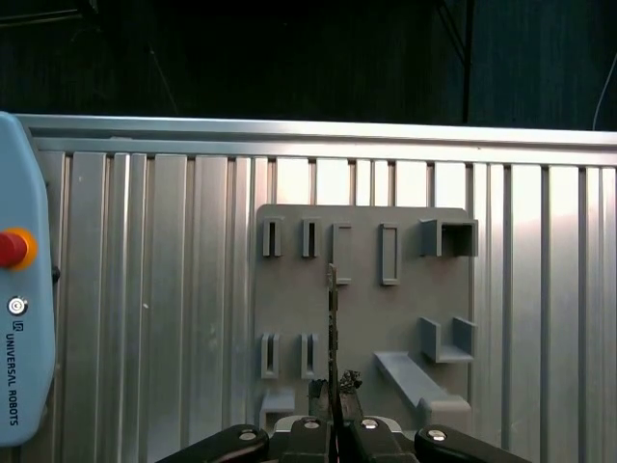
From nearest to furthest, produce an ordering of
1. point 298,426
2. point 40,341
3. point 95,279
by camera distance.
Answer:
point 298,426
point 40,341
point 95,279

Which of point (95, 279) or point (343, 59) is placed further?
point (343, 59)

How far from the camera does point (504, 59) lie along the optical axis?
1.219 meters

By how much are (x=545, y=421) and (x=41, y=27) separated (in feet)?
4.981

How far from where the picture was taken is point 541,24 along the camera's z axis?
1.237 meters

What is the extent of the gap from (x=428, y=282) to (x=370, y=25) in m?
1.086

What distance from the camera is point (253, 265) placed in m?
0.370

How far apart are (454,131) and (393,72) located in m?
0.908

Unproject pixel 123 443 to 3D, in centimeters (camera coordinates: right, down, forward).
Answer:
(-17.6, 19.9, 36.3)

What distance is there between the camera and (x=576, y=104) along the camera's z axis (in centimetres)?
123.0

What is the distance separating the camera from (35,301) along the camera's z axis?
12.95 inches

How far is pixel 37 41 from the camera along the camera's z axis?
44.69 inches

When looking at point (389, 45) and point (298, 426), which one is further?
point (389, 45)

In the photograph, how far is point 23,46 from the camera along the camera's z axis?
1133 mm

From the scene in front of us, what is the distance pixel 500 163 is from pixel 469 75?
84.7cm

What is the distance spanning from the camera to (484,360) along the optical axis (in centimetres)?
37.6

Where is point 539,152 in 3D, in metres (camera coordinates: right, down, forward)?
(0.237, -0.085, 0.386)

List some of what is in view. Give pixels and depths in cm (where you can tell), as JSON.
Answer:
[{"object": "memory stick", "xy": [333, 309]}, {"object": "holder plate", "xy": [362, 319], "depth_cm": 36.8}]
